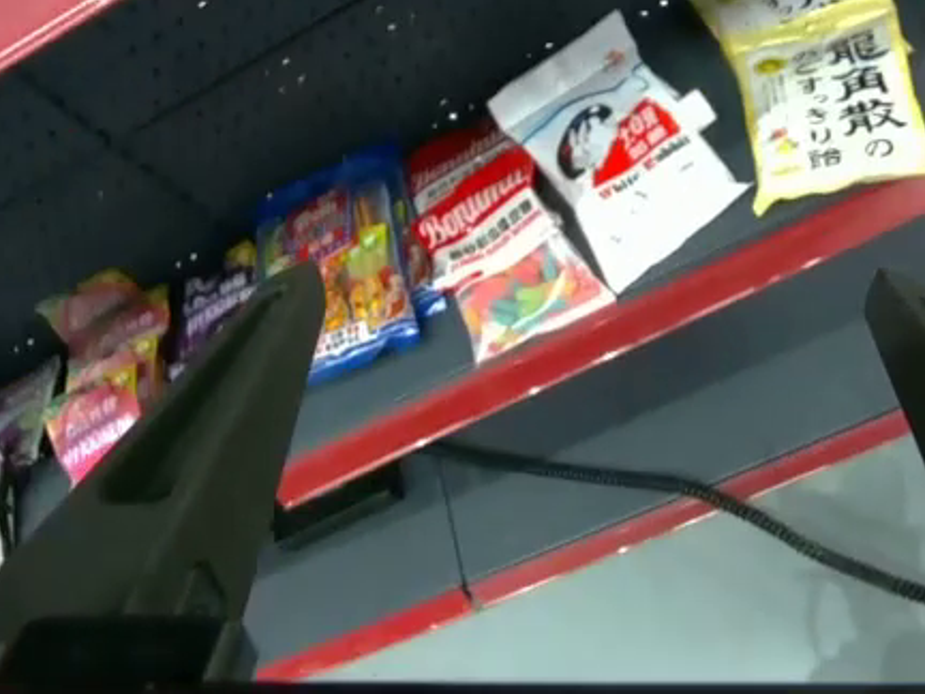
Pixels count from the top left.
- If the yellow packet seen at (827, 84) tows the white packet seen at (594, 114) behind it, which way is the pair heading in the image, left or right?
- right
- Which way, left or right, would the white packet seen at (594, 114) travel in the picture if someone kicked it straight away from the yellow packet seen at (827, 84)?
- left
